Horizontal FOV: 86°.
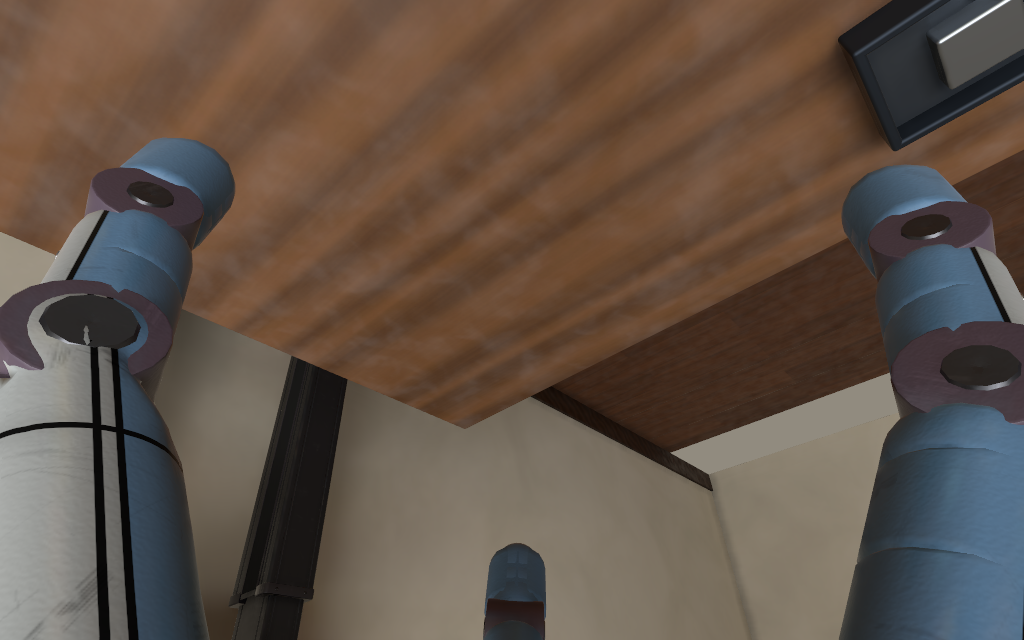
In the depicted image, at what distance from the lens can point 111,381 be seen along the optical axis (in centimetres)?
6.3

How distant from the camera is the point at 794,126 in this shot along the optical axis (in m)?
0.326

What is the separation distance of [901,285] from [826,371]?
2.362 metres

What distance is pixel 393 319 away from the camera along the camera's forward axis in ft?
1.483

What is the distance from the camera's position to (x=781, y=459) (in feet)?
8.794

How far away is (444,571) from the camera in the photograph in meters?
1.369

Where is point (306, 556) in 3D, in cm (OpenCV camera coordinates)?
(-33.7, 38.8, 90.0)

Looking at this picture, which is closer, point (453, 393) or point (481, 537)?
point (453, 393)

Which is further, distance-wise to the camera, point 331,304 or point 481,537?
point 481,537

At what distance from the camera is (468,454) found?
63.93 inches

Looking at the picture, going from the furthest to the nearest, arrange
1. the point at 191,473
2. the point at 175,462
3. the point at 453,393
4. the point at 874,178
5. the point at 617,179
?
the point at 191,473
the point at 453,393
the point at 617,179
the point at 874,178
the point at 175,462

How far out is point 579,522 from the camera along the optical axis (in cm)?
187.9

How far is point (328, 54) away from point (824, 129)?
0.286 metres

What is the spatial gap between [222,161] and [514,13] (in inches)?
8.07

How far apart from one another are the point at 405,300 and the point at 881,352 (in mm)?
2173

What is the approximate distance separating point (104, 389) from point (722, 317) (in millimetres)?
1917

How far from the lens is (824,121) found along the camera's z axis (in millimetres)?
324

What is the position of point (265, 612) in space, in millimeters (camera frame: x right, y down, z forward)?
(-370, 439, 823)

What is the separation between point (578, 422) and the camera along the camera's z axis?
2.174 m

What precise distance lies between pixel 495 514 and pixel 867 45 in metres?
1.514

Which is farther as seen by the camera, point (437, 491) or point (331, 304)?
point (437, 491)

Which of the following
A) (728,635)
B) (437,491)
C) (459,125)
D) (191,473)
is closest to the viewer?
(459,125)

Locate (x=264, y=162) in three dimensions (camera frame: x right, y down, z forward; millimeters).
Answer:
(-148, -94, 329)
